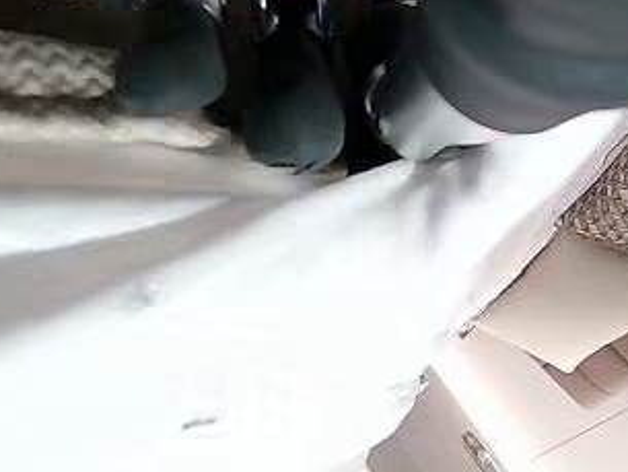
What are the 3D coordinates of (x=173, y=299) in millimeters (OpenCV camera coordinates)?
(-33, 15, 153)

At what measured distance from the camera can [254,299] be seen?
162 millimetres

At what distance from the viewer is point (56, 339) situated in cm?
14.5

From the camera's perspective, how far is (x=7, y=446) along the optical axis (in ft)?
0.51

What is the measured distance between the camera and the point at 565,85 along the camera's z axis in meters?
0.11

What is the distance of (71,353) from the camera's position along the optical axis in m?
0.15

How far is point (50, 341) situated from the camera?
0.476 feet

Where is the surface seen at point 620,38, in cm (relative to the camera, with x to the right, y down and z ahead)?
(4.4, -2.9, 9.1)

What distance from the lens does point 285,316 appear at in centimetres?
17.0

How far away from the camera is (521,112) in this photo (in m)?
0.12

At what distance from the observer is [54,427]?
16.1 cm
